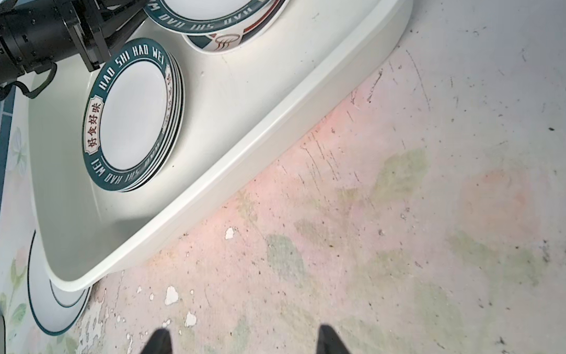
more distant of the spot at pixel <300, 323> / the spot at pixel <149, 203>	spot at pixel <149, 203>
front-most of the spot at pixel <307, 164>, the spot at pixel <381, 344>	spot at pixel <381, 344>
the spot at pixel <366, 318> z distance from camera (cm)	28.7
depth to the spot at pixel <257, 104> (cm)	35.2
